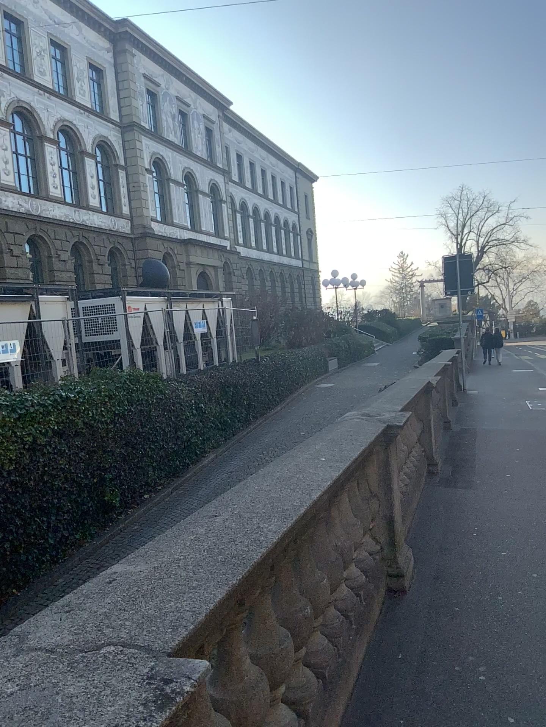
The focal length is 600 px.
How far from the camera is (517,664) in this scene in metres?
2.85

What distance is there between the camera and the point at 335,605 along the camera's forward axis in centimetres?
274

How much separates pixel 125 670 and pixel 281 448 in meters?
2.01

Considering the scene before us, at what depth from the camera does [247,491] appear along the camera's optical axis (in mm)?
2037

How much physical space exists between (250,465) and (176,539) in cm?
102

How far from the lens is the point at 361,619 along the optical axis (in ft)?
9.97

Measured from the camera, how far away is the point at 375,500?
3.80 meters

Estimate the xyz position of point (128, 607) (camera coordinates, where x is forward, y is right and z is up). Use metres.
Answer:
(1.17, -0.28, -0.49)

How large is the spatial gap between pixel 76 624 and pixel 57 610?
0.32ft

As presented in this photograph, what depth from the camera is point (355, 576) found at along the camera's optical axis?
10.1 ft

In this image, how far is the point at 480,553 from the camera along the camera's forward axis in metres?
4.22

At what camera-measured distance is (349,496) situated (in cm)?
306

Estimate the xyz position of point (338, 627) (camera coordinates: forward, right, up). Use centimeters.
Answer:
(269, 30, -121)

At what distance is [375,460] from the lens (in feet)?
12.3

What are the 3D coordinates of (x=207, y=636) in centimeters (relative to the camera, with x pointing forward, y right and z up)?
(121, -13, -56)
